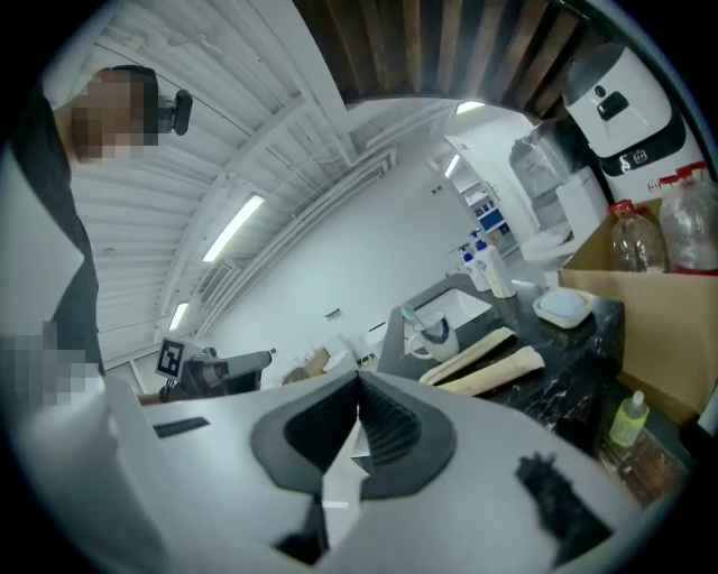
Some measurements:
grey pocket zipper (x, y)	no grey pocket zipper in view
Euclidean the cup near (435, 333)–the point at (362, 324)	2.6 metres
range to the point at (406, 252)	2.6 metres
